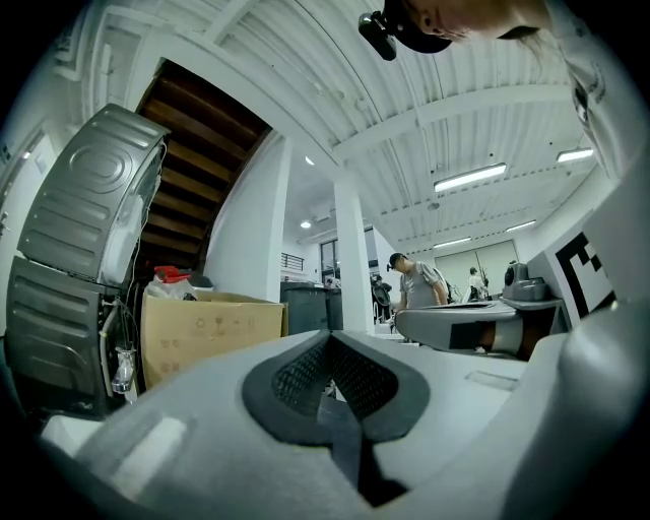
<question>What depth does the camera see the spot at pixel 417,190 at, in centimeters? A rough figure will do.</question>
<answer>It's 230 centimeters away.</answer>
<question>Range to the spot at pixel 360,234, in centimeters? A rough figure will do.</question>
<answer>The depth is 159 centimeters.</answer>
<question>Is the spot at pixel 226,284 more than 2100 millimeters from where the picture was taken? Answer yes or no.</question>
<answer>no</answer>
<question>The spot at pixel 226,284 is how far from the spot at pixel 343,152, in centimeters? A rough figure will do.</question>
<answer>Close to 181 centimeters.</answer>
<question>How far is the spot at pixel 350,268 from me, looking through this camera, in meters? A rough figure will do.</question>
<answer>1.49 meters, roughly.</answer>
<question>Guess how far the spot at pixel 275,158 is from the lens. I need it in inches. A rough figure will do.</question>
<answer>I'd say 48 inches.</answer>
